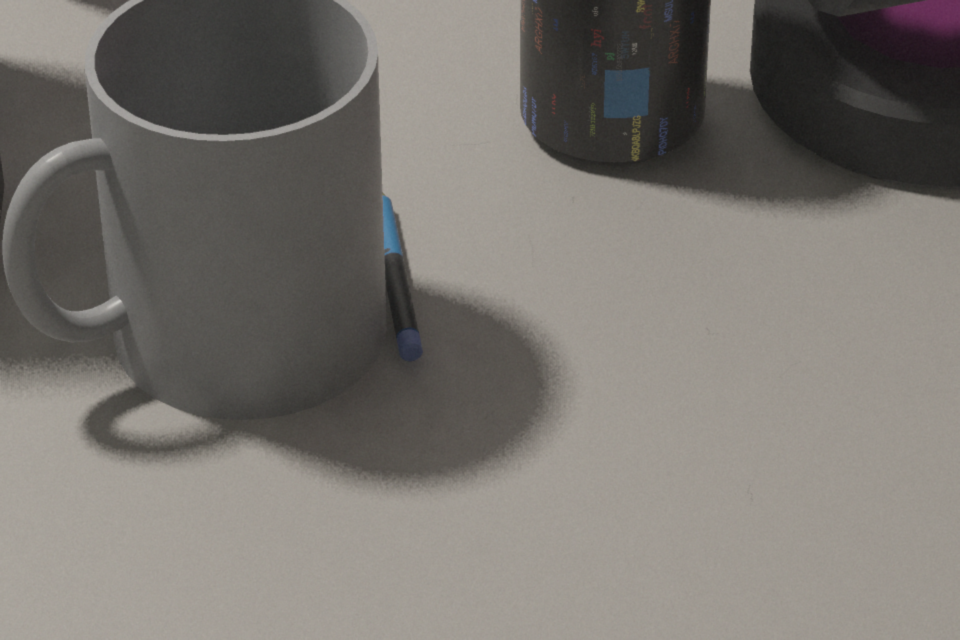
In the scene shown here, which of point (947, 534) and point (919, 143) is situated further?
point (919, 143)

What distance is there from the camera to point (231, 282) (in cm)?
93.4

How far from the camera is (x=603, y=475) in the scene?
0.949 m

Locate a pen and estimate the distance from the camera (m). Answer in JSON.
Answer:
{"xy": [399, 289], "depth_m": 1.009}

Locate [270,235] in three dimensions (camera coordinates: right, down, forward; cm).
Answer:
(-6.4, -2.6, 92.4)

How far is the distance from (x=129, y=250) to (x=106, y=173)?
2.6 centimetres

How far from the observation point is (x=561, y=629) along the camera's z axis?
2.945 ft

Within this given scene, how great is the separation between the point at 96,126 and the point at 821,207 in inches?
10.67

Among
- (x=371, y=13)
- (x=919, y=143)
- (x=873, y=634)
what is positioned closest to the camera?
(x=873, y=634)

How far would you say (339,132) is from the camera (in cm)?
91.6

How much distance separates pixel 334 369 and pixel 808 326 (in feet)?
0.529

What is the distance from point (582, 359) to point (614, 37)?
11.8 centimetres

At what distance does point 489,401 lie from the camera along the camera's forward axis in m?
0.977

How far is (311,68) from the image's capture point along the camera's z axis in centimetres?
98.1

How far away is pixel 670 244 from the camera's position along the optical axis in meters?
1.040

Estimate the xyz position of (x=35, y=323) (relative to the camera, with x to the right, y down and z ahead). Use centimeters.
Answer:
(-14.1, 0.1, 95.0)

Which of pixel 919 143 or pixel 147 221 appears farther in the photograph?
pixel 919 143

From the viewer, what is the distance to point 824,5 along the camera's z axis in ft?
3.434
